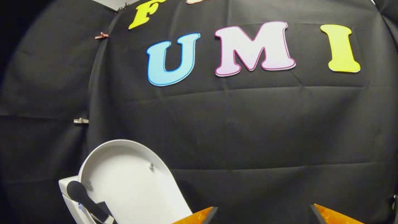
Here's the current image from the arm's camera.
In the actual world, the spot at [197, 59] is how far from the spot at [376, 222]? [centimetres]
146.7 centimetres
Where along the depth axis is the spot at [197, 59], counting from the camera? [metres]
0.889 metres
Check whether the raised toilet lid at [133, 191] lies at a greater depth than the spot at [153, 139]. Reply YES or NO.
NO
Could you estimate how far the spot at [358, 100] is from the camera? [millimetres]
567 millimetres
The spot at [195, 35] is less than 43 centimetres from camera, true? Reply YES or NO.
NO
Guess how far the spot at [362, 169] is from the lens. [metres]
0.524 metres
